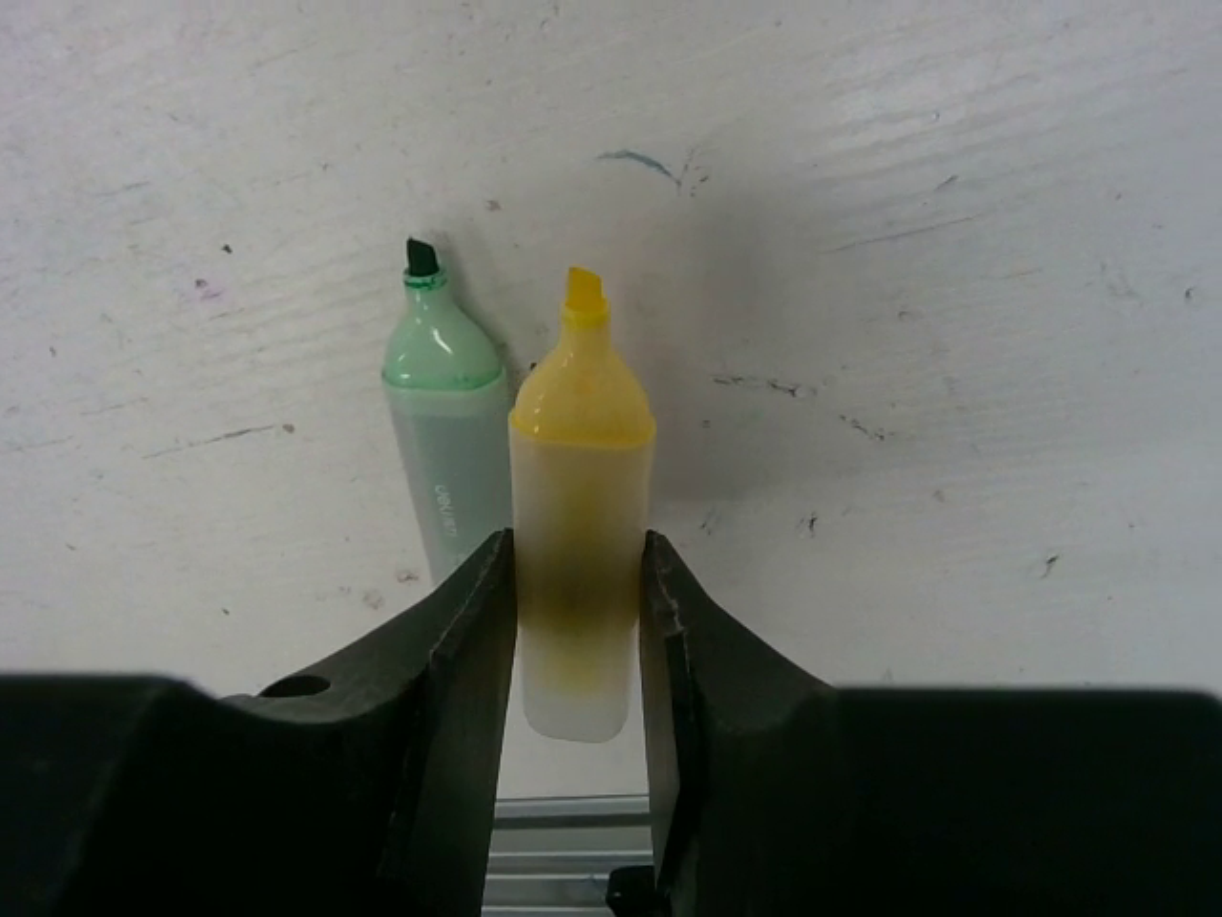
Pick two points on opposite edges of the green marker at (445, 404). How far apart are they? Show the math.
Physical size: about 2.3 cm
Endpoints: (391, 418), (506, 390)
Size in pixels = sqrt((506 - 391)^2 + (418 - 390)^2) = 118 px
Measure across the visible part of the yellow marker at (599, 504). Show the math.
Physical size: about 2.3 cm
Endpoints: (514, 504), (646, 504)
Size in pixels = 646 - 514 = 132 px
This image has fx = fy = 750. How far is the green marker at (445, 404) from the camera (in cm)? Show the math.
Distance from the camera = focal length * physical size / size in pixels = 750 * 2.3 / 118 = 14.6 cm
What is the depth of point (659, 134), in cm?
11.6
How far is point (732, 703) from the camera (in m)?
0.07
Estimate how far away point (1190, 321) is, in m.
0.12
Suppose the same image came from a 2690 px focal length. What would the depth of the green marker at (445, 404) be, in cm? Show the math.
Distance from the camera = focal length * physical size / size in pixels = 2690 * 2.3 / 118 = 52.4 cm
